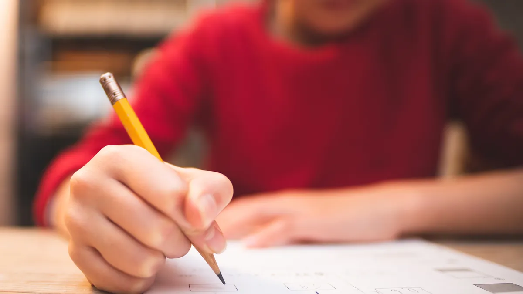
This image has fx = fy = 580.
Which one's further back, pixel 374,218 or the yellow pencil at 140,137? pixel 374,218
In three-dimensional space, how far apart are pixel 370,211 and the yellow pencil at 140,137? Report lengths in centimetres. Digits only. 25.8
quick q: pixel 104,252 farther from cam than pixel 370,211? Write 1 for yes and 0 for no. 0
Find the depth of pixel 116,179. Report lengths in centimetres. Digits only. 33.9
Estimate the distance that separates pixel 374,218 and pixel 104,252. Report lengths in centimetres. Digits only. 27.1
